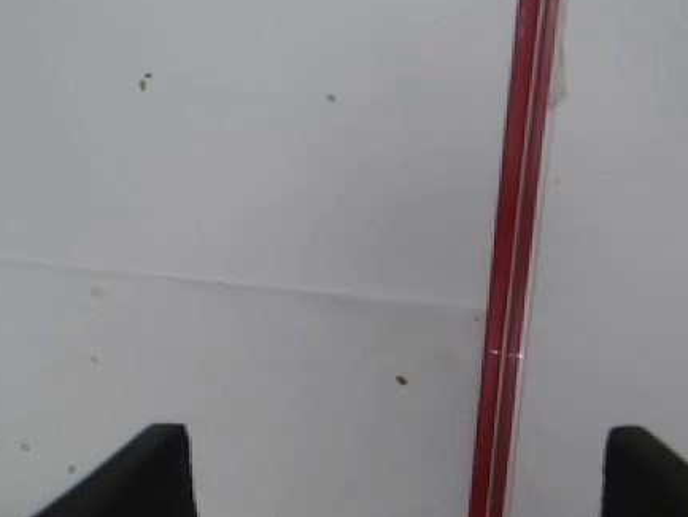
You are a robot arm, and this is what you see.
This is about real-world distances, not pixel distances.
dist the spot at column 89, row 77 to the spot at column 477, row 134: 11 centimeters
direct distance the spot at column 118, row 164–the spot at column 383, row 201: 7 centimeters
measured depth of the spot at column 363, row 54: 21 centimeters
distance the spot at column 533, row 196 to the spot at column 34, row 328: 15 centimeters
